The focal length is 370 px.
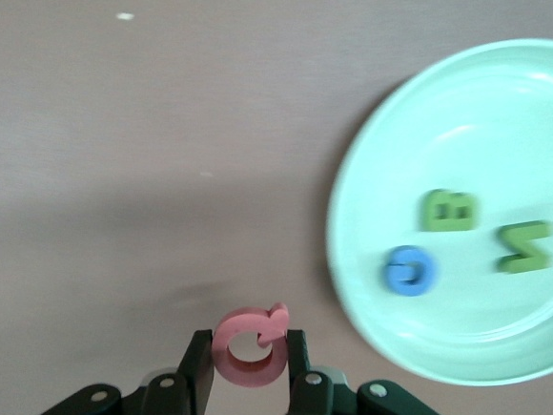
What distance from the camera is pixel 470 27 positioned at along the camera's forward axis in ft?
0.697

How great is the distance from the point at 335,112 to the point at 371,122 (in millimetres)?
31

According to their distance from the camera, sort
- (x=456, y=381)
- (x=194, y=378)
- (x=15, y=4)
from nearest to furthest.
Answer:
(x=194, y=378), (x=15, y=4), (x=456, y=381)

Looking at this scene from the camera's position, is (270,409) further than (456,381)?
Yes

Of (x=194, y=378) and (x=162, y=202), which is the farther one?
(x=162, y=202)

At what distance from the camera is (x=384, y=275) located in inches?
9.02

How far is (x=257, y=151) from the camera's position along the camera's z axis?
220mm

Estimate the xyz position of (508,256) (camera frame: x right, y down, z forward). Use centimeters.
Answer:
(14.7, 3.1, 23.2)

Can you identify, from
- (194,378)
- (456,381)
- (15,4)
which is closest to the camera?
(194,378)

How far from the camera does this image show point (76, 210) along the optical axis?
0.728ft

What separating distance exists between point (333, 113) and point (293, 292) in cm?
11.3

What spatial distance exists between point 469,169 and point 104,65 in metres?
0.222

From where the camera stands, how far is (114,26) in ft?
0.673

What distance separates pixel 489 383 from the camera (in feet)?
0.736

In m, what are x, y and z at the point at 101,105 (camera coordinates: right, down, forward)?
(-0.101, -0.059, 0.212)

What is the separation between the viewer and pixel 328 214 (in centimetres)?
22.8

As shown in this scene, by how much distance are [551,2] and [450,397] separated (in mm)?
255

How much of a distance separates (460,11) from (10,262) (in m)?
0.308

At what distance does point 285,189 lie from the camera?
22.4 cm

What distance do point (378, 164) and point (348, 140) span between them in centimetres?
2.2

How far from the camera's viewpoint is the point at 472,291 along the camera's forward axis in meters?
0.237

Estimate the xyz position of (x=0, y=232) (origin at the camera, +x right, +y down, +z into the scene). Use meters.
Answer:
(-0.169, 0.015, 0.222)

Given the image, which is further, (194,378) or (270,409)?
(270,409)
